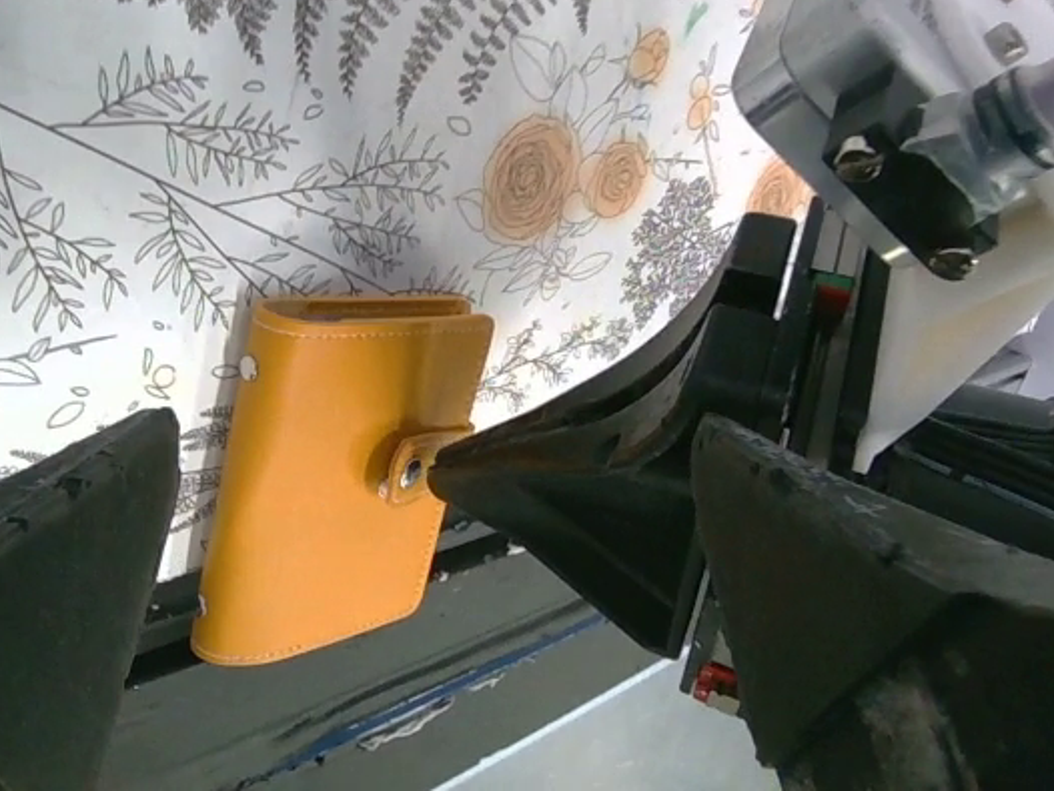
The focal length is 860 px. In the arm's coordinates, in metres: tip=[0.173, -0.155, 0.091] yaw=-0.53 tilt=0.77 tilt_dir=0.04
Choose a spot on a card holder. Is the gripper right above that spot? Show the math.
Card holder: pixel (357, 395)
Going straight down, the gripper lands at: (215, 272)
Error right in the image: about 0.027 m
Error up in the image: about -0.038 m
Image right, in the arm's axes = (cos(yaw), sin(yaw)) = (cos(-0.53), sin(-0.53)) = (0.863, -0.506)
Image up, in the arm's axes = (-sin(yaw), cos(yaw)) = (0.506, 0.863)
Move = error right * image right + error up * image up = 0.027 * (0.863, -0.506) + (-0.038) * (0.506, 0.863) = (0.004, -0.046) m
Goal = tip + move = (0.173, -0.155) + (0.004, -0.046) = (0.177, -0.201) m
Length of the move = sqrt(0.004^2 + (-0.046)^2) = 0.046 m
Lined up (within 0.02 m)? 0.046 >= 0.02, so no
